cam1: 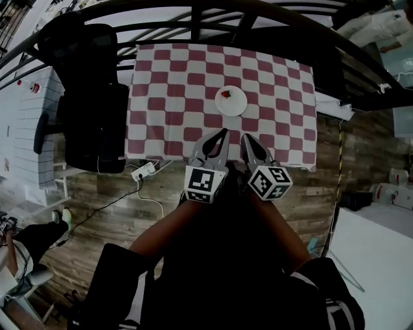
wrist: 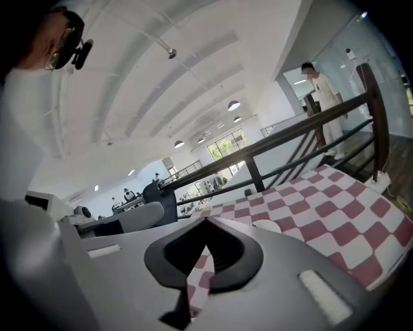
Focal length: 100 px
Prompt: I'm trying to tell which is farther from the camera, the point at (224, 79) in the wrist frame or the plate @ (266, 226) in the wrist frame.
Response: Between the point at (224, 79) in the wrist frame and the plate @ (266, 226) in the wrist frame, the object deeper in the scene is the point at (224, 79) in the wrist frame.

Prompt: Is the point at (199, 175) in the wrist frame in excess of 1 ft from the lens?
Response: yes

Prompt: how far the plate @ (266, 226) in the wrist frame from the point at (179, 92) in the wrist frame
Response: A string stretched from the plate @ (266, 226) in the wrist frame to the point at (179, 92) in the wrist frame would measure 13.5 ft.

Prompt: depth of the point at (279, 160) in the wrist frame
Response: From the lens, the point at (279, 160) in the wrist frame is about 5.6 ft away.

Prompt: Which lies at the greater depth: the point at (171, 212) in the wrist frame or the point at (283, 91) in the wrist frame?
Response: Seen from the camera, of the point at (171, 212) in the wrist frame and the point at (283, 91) in the wrist frame the further one is the point at (283, 91) in the wrist frame.

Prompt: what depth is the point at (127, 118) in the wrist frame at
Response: The distance from the camera to the point at (127, 118) in the wrist frame is 8.8 ft.

